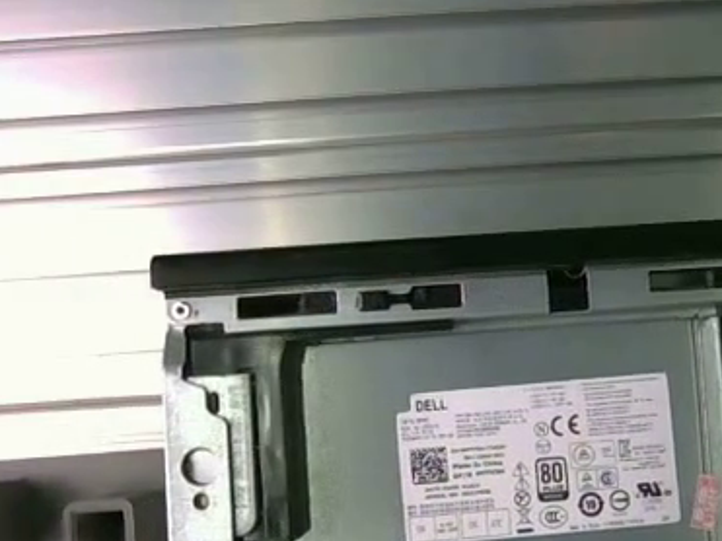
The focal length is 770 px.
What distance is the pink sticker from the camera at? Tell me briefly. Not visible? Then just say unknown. Maybe 21.6 cm.
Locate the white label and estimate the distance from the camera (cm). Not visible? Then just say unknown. column 536, row 458, 21.5 cm
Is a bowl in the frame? No.
